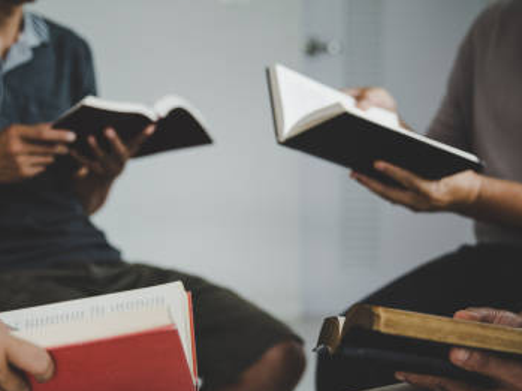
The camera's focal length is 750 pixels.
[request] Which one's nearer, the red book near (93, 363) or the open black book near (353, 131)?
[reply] the red book
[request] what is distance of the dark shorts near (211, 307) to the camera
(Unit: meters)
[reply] 0.999 m
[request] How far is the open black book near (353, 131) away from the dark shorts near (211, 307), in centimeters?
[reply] 32.7 cm
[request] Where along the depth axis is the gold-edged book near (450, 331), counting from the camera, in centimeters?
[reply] 50.1 cm
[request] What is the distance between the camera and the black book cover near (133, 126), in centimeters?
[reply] 95.6 cm
